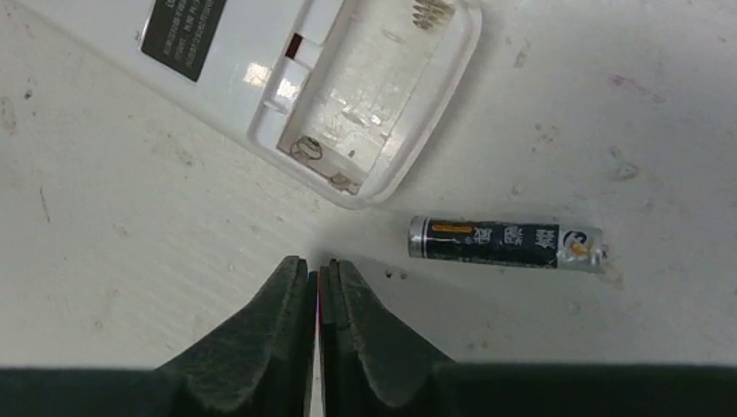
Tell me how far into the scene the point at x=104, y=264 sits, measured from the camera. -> approx. 180 mm
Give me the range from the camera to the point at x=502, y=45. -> approx. 131 mm
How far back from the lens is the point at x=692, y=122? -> approx. 125 mm
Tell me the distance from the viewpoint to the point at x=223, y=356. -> approx. 83 mm
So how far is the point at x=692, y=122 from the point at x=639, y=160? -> approx. 12 mm
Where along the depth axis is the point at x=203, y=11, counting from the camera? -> approx. 129 mm
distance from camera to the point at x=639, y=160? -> approx. 130 mm
